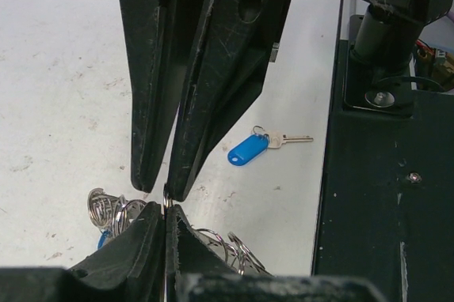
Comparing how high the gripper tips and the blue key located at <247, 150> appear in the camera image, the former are lower.
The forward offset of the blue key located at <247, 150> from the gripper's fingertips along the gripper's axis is 15.8 cm.
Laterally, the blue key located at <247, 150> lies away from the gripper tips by 7.5 cm to the right.
